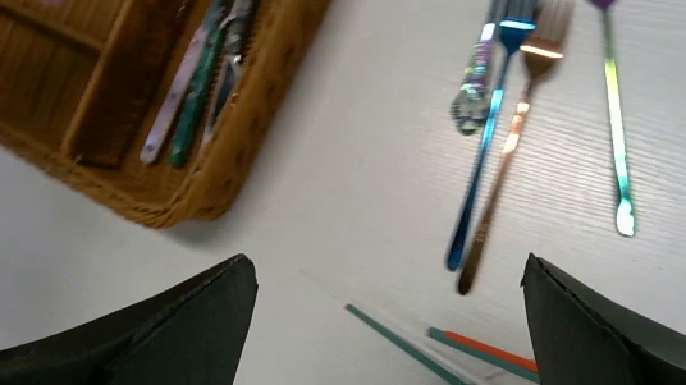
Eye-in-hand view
Q: Range to the copper fork at (542, 49)?
A: About 33cm
Q: What advance is still needed to bring the fingertips level with the thin teal stick at (407, 347)?
A: About 7cm
Q: aligned with the purple iridescent spoon within 4cm?
A: No
Q: Tell me which way, left or right, the TCP should go for the copper fork at (542, 49).
A: Right
